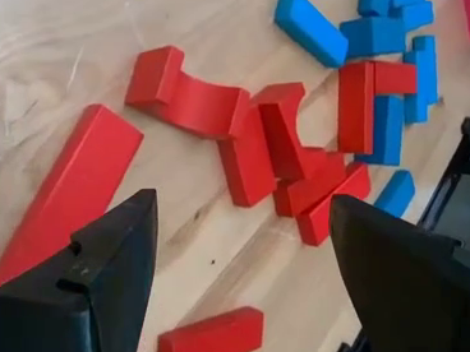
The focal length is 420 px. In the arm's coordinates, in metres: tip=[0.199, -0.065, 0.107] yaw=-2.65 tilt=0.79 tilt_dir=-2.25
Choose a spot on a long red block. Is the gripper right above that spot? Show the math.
Long red block: at (73, 190)
Where the gripper would land: (70, 174)
Error right in the image ≈ 0.001 m
Error up in the image ≈ -0.007 m
Image right, in the arm's axes = (cos(yaw), sin(yaw)) = (cos(-2.65), sin(-2.65)) = (-0.882, -0.472)
Image up, in the arm's axes = (-sin(yaw), cos(yaw)) = (0.472, -0.882)
Move = error right × image right + error up × image up = 0.001 × (-0.882, -0.472) + (-0.007) × (0.472, -0.882) = (-0.004, 0.006) m
Target = tip + move = (0.199, -0.065) + (-0.004, 0.006) = (0.195, -0.059) m
Length of the move = √((-0.004)² + 0.006²) = 0.007 m
Lined up (within 0.02 m)? 0.007 < 0.02, so yes
